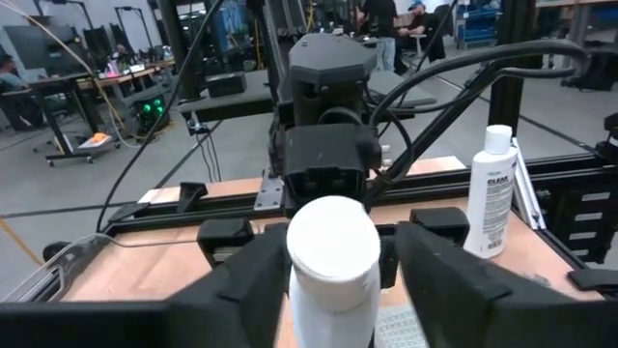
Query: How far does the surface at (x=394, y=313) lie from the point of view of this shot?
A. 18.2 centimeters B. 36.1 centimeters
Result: B
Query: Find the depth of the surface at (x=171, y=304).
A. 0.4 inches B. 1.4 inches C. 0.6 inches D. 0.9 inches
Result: B
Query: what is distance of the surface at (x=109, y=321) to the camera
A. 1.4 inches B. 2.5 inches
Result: A
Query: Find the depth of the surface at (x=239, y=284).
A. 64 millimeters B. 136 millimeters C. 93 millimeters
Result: A
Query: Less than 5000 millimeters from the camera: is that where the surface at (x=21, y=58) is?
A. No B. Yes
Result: B
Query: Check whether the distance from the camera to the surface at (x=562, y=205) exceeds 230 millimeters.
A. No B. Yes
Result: B
